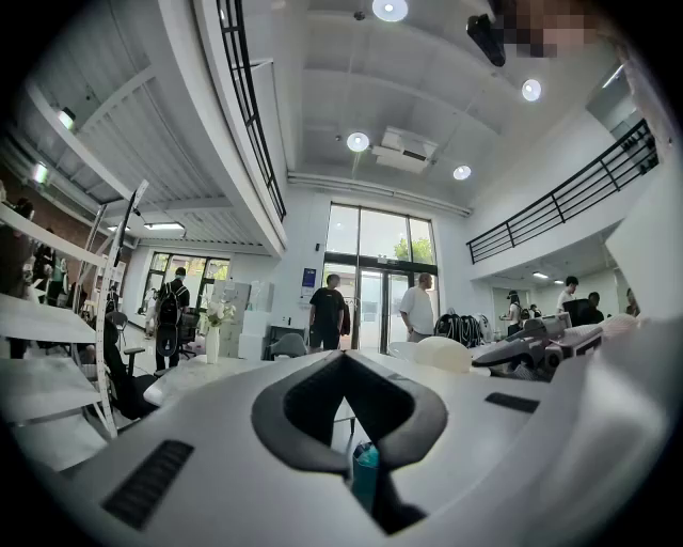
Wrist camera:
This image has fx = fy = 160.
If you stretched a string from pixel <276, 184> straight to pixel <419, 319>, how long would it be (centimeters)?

Pixel <276, 184> and pixel <419, 319> are 375.2 cm apart.

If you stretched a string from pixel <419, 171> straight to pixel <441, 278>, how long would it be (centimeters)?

Pixel <419, 171> and pixel <441, 278> are 318.9 cm apart.

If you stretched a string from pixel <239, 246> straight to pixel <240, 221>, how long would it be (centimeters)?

Pixel <239, 246> and pixel <240, 221> are 122.0 cm apart.

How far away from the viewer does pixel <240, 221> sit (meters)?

The distance from the camera to pixel <240, 221> is 2.723 m.

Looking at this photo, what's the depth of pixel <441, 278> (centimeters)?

Pixel <441, 278> appears at a camera distance of 439.0 cm.

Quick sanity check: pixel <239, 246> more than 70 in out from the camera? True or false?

true

